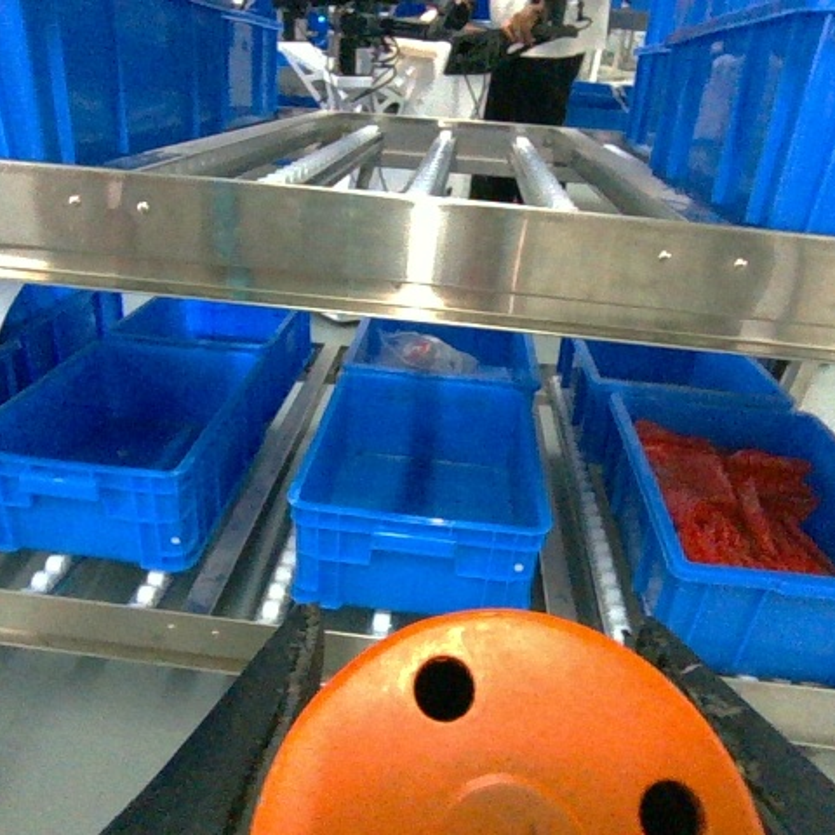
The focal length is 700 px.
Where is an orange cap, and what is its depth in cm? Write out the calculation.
Pixel: (482, 722)
Edges: (296, 722), (705, 722)
Size in pixels = 705 - 296 = 409 px
Physical size ≈ 3.9 cm
Depth = focal length · physical size / size in pixels = 700 · 3.9 / 409 = 6.7 cm
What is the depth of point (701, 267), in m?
0.549
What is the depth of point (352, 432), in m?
1.288
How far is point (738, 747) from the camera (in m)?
0.070
